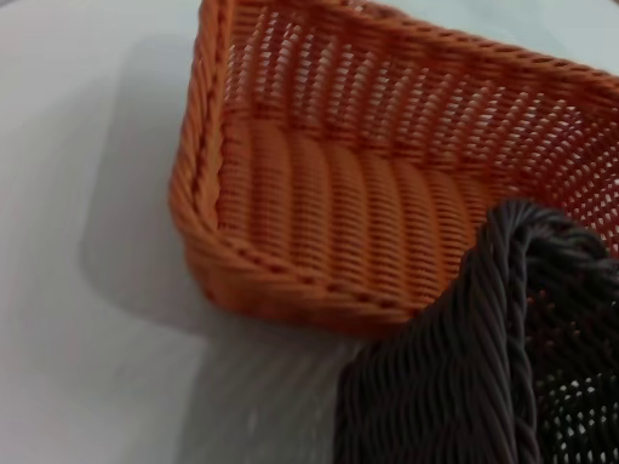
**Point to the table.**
(53, 294)

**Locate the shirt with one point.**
The camera can't see the shirt from here.

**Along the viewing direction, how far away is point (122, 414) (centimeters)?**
It's 33.6 cm away.

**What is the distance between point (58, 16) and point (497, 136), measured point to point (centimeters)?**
28.6 cm

